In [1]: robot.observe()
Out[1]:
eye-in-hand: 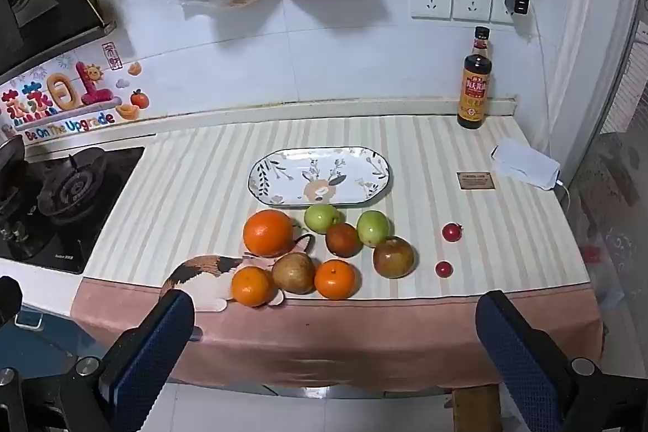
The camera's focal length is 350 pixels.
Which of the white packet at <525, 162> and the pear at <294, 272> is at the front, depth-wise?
The pear.

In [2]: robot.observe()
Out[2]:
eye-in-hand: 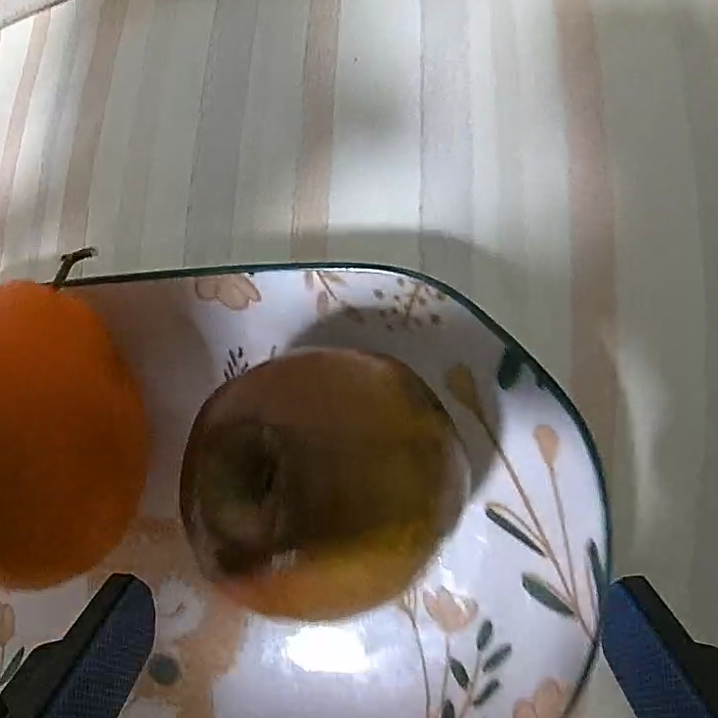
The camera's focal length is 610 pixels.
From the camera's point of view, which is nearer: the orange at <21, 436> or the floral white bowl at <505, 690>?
The orange is closer to the camera.

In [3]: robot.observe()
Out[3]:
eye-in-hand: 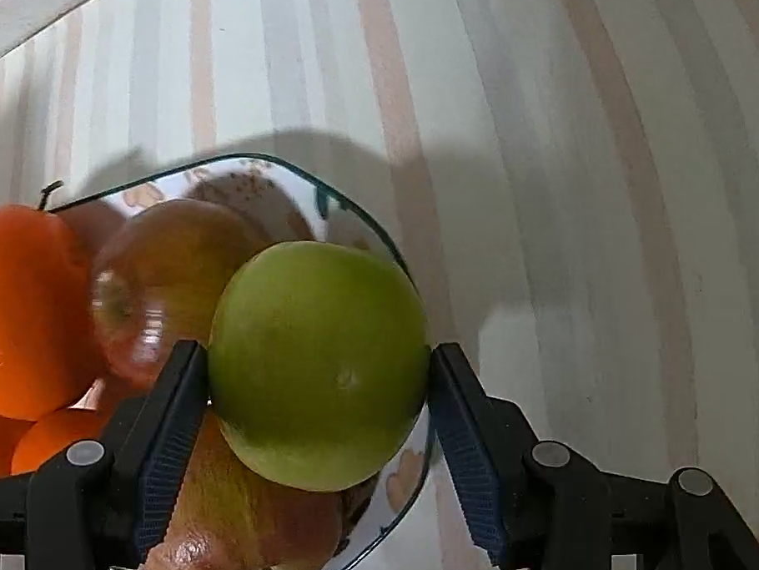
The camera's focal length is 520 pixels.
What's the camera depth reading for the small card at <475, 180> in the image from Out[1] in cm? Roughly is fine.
Maybe 67 cm.

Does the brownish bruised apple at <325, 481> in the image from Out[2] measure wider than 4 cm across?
yes

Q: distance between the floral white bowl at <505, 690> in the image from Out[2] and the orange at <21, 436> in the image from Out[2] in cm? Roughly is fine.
The distance is about 14 cm.

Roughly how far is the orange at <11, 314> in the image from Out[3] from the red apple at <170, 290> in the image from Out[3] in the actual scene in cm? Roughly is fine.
Roughly 7 cm.

